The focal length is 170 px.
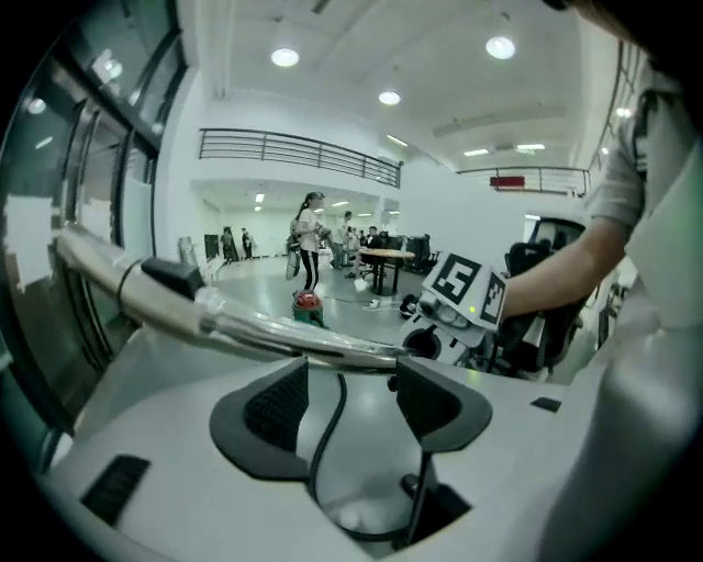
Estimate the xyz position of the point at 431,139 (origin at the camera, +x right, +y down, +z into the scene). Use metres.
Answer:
(3.544, -6.094, 5.623)

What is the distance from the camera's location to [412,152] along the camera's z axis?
5686mm

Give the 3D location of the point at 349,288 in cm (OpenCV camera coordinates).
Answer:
(-1.9, 20.7, 323.6)

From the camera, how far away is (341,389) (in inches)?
41.69

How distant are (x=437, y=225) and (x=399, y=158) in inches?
128.40

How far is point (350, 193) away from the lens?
16.281ft

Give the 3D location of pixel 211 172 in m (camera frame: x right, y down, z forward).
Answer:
(-3.183, -2.401, 2.727)

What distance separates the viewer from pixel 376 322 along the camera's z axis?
6.576 ft

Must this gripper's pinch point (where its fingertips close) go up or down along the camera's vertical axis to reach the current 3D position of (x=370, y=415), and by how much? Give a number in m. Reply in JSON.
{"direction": "down", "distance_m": 0.819}

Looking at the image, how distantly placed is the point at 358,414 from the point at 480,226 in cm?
474.1

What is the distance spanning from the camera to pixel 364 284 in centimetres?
347.3

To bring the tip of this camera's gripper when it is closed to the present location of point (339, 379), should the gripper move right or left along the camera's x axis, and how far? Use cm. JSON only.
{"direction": "left", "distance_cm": 9.0}

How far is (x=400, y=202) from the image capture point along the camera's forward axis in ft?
17.775

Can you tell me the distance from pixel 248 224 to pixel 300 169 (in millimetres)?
5000

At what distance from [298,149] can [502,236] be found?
5.663 metres

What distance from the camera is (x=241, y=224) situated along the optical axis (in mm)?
6984

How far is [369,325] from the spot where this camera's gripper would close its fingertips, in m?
1.901

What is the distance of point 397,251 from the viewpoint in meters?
2.880

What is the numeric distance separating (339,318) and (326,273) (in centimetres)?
243.4

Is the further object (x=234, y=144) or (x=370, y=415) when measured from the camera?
(x=234, y=144)

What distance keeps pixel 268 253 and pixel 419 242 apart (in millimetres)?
7121

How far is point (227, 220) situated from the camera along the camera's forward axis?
6.602 metres

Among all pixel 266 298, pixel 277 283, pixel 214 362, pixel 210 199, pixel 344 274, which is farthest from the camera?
pixel 210 199

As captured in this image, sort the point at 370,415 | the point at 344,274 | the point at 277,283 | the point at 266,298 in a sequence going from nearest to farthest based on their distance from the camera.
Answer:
the point at 370,415 → the point at 266,298 → the point at 277,283 → the point at 344,274

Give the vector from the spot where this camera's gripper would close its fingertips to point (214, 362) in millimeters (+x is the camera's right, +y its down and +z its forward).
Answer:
(-1203, 698, 1006)

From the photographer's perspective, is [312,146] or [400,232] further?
[400,232]

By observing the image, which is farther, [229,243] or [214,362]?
[229,243]
